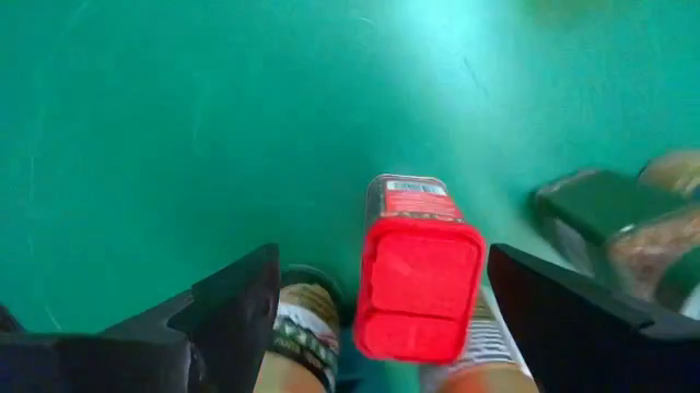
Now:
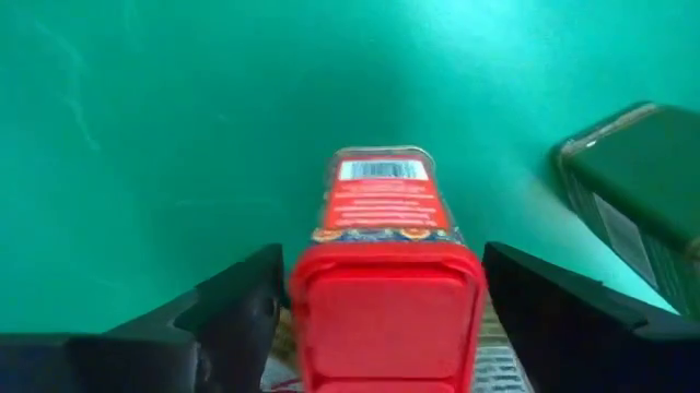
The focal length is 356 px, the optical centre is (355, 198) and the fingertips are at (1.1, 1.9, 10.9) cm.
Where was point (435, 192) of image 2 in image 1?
[452, 202]
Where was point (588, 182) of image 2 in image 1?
[553, 211]
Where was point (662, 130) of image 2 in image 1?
[600, 183]
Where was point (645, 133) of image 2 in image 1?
[590, 184]
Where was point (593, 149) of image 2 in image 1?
[557, 191]
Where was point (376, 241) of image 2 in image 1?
[422, 219]
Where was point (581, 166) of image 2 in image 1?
[549, 202]
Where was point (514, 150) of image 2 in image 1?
[503, 192]
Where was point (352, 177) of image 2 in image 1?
[396, 189]
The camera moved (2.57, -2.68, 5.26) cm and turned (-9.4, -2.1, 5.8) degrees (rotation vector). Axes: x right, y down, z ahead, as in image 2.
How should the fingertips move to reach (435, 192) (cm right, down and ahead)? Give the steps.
Match in image 1: (452, 202)
Lens distortion: small
Corrected for the turn = (452, 202) rotated by (9.4, 2.1, -5.8) degrees = (465, 132)
Shift in y = 132 - 192 = -60 px
Pixels from centre = 132 - 198 = -66 px
Depth = (focal length * move down - pixels from centre * move ahead) / shift = (356 * (-2.68) - (-66) * 5.26) / (-60) = (-954.08 - (-347.16)) / (-60) = -606.92 / (-60) = 10.1 cm
Right of the camera = (x - centre x) * depth / focal length = (435 - 355) * 10.1 / 356 = 2.3 cm
Down from the camera = (y - centre y) * depth / focal length = (192 - 198) * 10.1 / 356 = -0.2 cm
From the fingertips = (right, down, depth) - fingertips = (2.3, -0.2, 10.1) - (1.1, 1.9, 10.9) = (1.2, -2.1, -0.8) cm
Between the fingers? no
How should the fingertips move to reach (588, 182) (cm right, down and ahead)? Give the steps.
Match in image 1: (553, 211)
Lens distortion: small
Corrected for the turn = (553, 211) rotated by (9.4, 2.1, -5.8) degrees = (570, 131)
Shift in y = 131 - 182 = -51 px
Pixels from centre = 131 - 198 = -67 px
Depth = (focal length * move down - pixels from centre * move ahead) / shift = (356 * (-2.68) - (-67) * 5.26) / (-51) = (-954.08 - (-352.42)) / (-51) = -601.66 / (-51) = 11.8 cm
Right of the camera = (x - centre x) * depth / focal length = (588 - 355) * 11.8 / 356 = 7.7 cm
Down from the camera = (y - centre y) * depth / focal length = (182 - 198) * 11.8 / 356 = -0.5 cm
From the fingertips = (right, down, depth) - fingertips = (7.7, -0.5, 11.8) - (1.1, 1.9, 10.9) = (6.6, -2.4, 0.9) cm
Between the fingers? no
